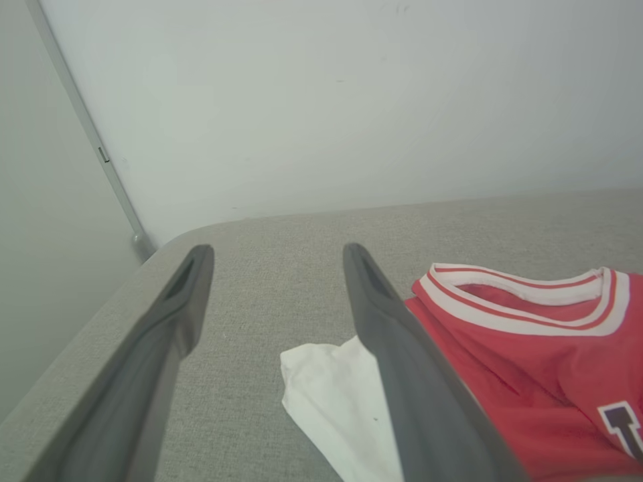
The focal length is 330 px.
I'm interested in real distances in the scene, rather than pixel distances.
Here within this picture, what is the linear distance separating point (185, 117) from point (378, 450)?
0.675 metres

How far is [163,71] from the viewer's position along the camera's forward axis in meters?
0.608

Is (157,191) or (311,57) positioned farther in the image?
(157,191)

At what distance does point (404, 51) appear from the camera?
54.9 cm

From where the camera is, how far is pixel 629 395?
6.60 inches

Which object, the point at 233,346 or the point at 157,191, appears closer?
the point at 233,346

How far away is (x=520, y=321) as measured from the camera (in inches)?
8.87

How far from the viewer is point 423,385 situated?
0.064 meters

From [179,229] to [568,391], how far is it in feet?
2.662

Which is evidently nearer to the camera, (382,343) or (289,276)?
(382,343)

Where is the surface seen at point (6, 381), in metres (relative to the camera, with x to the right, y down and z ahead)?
(-0.537, 0.243, 0.498)

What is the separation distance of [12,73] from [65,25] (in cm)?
15.4

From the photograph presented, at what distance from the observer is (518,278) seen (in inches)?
10.99

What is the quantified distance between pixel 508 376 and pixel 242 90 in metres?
0.609

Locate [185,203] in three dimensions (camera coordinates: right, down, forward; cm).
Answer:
(-33.3, -9.1, 77.3)

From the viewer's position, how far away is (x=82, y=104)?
0.651 metres

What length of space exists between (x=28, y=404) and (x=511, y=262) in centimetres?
47.6

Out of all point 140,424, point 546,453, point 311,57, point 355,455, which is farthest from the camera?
point 311,57

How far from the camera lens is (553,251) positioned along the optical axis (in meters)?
0.332

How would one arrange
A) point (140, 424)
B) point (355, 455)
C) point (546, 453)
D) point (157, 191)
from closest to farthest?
point (140, 424), point (546, 453), point (355, 455), point (157, 191)

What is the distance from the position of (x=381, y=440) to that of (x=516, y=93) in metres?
0.586

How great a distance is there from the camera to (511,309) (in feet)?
0.762

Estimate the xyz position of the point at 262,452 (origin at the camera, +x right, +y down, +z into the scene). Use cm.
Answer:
(-3.9, 13.7, 21.0)
